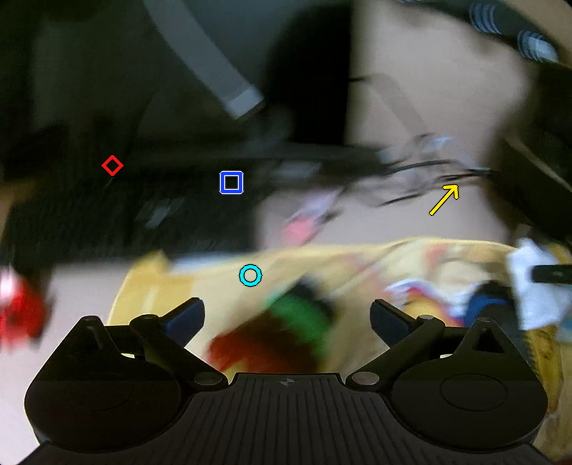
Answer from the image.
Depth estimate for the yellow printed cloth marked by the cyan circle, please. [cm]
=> ~27.2 centimetres
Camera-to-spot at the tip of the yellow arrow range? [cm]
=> ~42.1 centimetres
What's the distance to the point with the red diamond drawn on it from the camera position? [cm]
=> ~26.6 centimetres
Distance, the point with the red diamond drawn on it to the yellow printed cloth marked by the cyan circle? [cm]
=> ~21.3 centimetres
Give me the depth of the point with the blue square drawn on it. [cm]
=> ~30.8 centimetres
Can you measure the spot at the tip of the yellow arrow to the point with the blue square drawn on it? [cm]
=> ~39.8 centimetres
